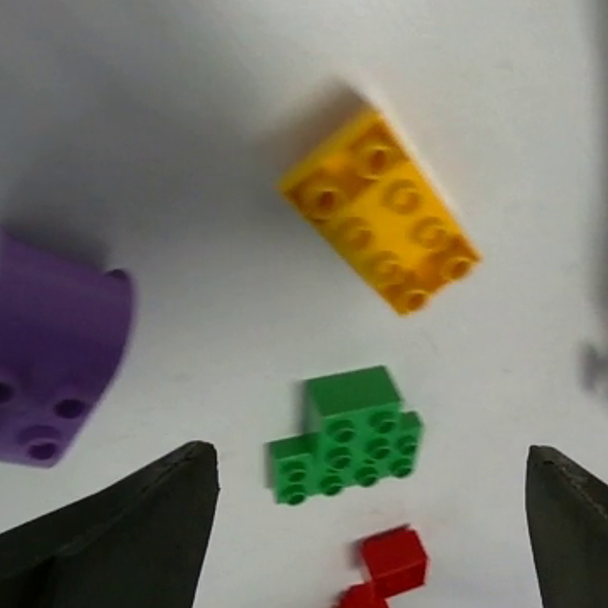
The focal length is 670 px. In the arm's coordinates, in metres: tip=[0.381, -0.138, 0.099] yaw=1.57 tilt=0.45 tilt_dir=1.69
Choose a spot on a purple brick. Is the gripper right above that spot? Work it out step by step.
Purple brick: pixel (24, 354)
Spot straight below the gripper: (260, 262)
Error right in the picture ≈ -0.062 m
Error up in the picture ≈ 0.020 m (measured parallel to the ground, though from here the point appears below the landing spot)
Picture right, in the arm's axes = (cos(yaw), sin(yaw)) = (cos(1.57), sin(1.57)) = (0.001, 1.000)
Picture up, in the arm's axes = (-sin(yaw), cos(yaw)) = (-1.000, 0.001)
Move = error right × picture right + error up × picture up = -0.062 × (0.001, 1.000) + 0.020 × (-1.000, 0.001) = (-0.020, -0.062) m
Goal = tip + move = (0.381, -0.138) + (-0.020, -0.062) = (0.361, -0.200) m
Distance to move = √((-0.020)² + (-0.062)²) = 0.065 m
Lined up (within 0.02 m)? 0.065 ≥ 0.02, so no
